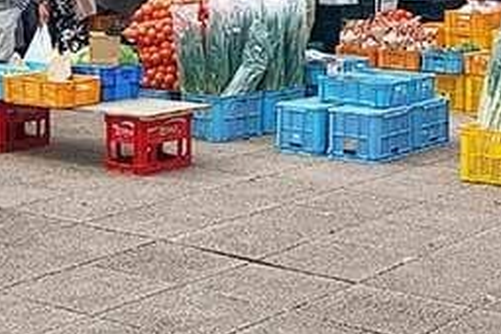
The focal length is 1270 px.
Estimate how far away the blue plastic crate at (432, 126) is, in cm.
944.5
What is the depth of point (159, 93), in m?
10.078
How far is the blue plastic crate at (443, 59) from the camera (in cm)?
1106.2
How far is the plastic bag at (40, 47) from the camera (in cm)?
893.8
